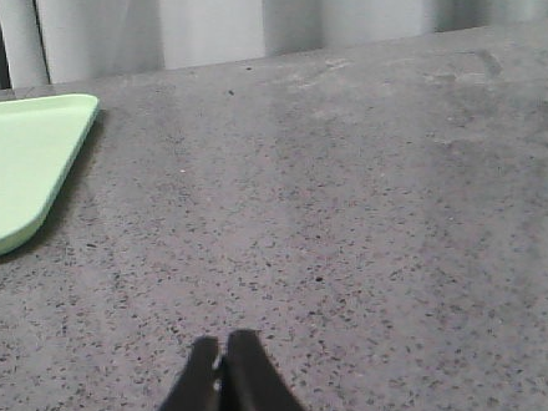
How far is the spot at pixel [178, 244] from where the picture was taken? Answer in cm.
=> It's 31.2cm away.
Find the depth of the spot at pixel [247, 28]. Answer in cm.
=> I'd estimate 62.7cm.
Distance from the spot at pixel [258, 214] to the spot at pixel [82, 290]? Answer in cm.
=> 10.3cm or so.
